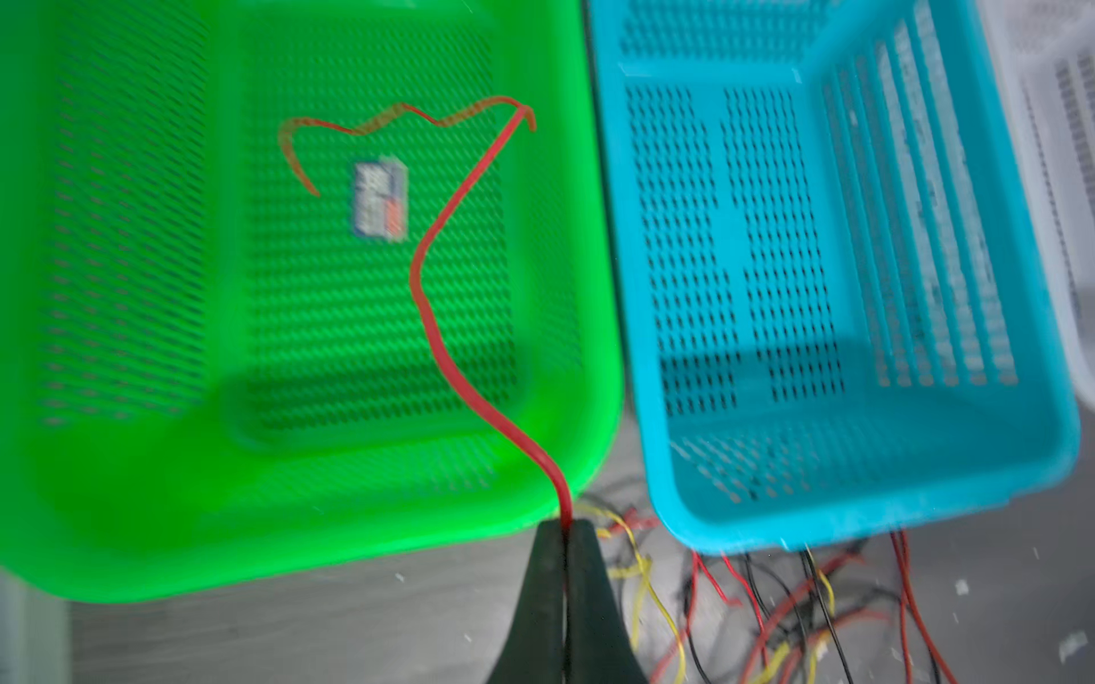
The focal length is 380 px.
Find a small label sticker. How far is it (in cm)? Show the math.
Location: (378, 176)
Edge pixels: (380, 159), (380, 239)
Size in pixels = 239 - 159 = 80 px
Real size: about 5.4 cm
Depth = focal length * real size / size in pixels = 380 * 5.4 / 80 = 25.6 cm
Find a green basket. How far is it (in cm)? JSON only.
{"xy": [237, 428], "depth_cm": 23.1}
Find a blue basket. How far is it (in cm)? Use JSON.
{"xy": [853, 395], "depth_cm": 30.5}
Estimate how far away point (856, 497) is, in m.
0.190
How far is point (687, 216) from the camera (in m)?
0.304
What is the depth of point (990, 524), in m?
0.319
